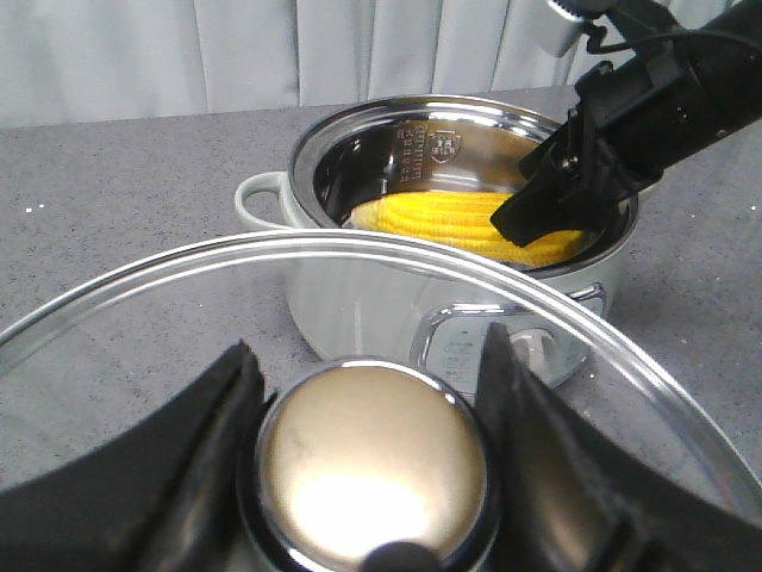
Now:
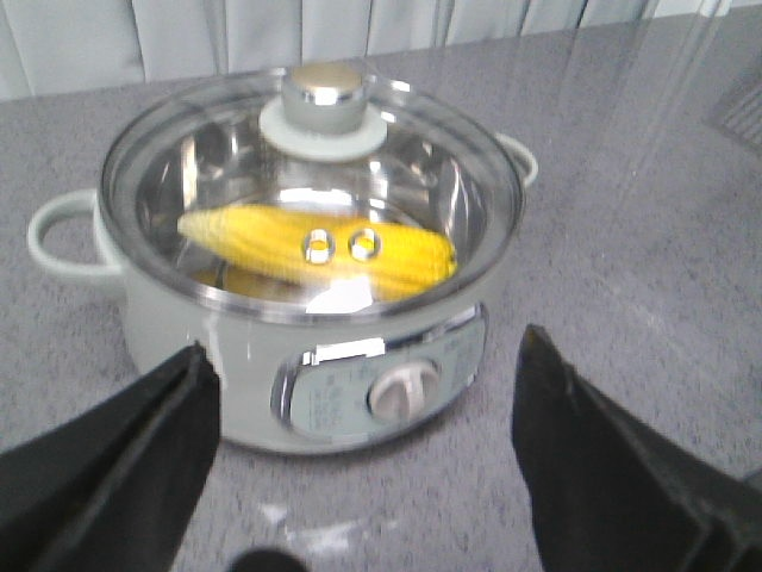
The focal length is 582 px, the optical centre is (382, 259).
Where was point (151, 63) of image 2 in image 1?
[306, 90]
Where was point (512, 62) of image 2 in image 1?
hidden
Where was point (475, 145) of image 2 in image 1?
hidden
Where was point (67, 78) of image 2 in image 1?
[237, 100]
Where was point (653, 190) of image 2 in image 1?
out of view
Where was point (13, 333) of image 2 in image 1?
[195, 292]
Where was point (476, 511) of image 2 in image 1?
hidden
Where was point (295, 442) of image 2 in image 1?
hidden
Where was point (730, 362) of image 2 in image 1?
out of view
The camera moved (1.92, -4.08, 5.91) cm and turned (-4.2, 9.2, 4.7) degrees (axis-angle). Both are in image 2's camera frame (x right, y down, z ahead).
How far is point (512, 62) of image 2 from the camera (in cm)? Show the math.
Same point in image 1: hidden, so can't triangulate
Depth by eye ≈ 81.9 cm
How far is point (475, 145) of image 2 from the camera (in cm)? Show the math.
Same point in image 1: hidden, so can't triangulate
Depth by eye ≈ 37.1 cm
